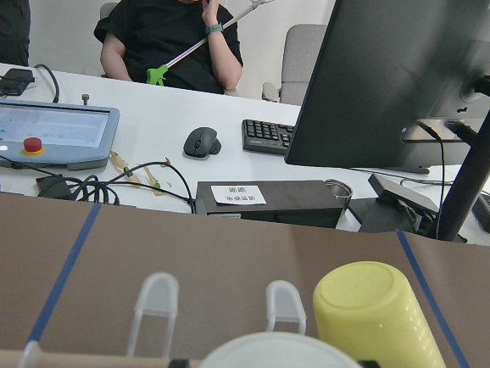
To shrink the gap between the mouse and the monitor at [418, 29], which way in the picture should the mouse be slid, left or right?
right

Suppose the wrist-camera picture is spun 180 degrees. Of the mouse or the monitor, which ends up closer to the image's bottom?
the monitor

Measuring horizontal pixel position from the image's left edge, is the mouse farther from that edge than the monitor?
no

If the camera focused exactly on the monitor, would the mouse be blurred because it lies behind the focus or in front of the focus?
behind the focus

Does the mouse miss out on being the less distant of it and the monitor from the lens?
yes

